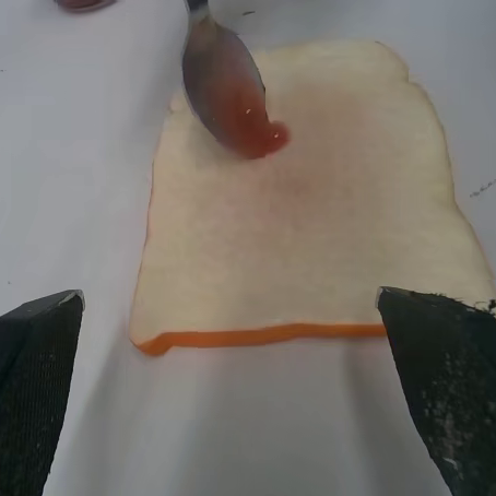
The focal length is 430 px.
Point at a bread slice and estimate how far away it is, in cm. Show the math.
Position in the image: (274, 248)
Endpoints: (149, 206), (451, 179)
Apparent size = √((451 - 149)² + (206 - 179)²) = 303 px
True size ≈ 10.5 cm
Distance = focal length · true size / apparent size = 430 · 10.5 / 303 = 14.9 cm
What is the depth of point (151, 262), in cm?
15.5
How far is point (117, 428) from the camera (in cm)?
13.5
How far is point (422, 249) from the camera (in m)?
0.133
